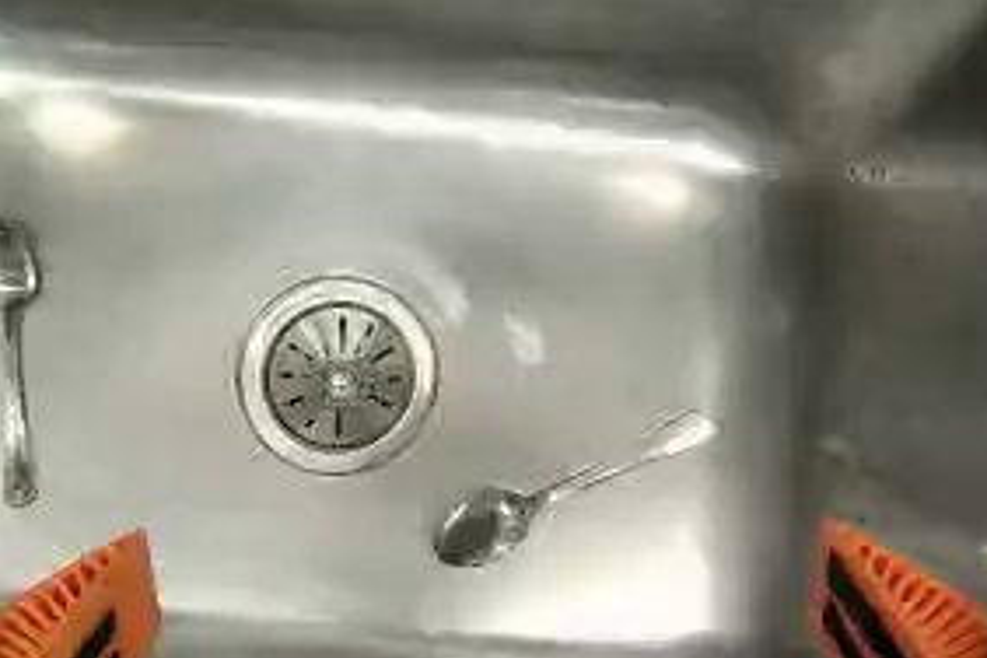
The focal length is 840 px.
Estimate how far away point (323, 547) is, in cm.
47.2
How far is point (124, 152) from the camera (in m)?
0.48
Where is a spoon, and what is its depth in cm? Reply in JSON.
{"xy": [488, 523], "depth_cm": 47.7}
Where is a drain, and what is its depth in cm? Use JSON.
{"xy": [341, 365], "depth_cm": 48.9}
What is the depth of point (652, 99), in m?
0.48
